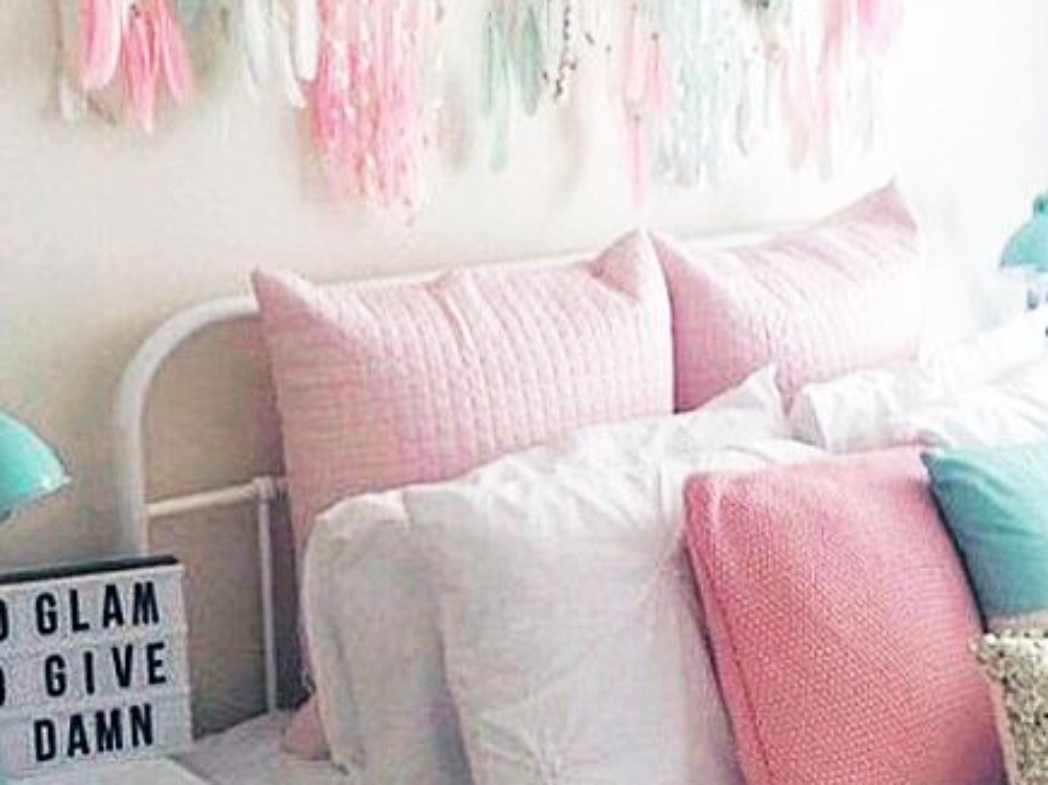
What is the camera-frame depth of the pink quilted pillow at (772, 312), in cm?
236.5
